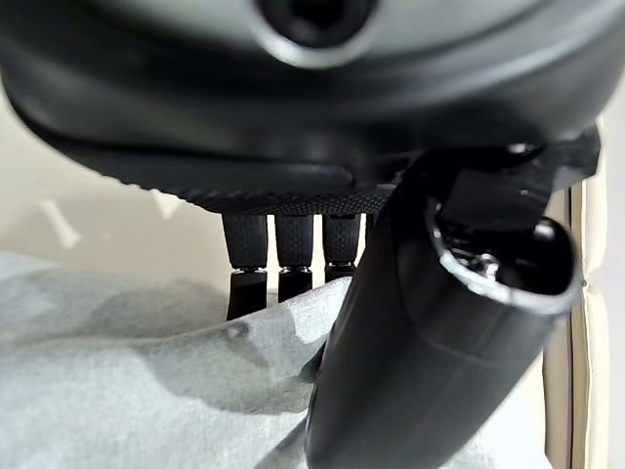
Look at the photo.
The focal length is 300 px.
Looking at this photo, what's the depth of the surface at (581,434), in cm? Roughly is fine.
I'd estimate 66cm.
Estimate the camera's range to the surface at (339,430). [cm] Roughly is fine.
The camera is 9cm from the surface at (339,430).
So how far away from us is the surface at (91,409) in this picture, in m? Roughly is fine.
The camera is 0.11m from the surface at (91,409).
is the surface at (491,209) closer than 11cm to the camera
Yes
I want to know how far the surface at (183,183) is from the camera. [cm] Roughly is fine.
About 7cm from the camera.
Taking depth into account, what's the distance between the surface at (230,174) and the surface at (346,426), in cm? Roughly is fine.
The distance is about 8cm.
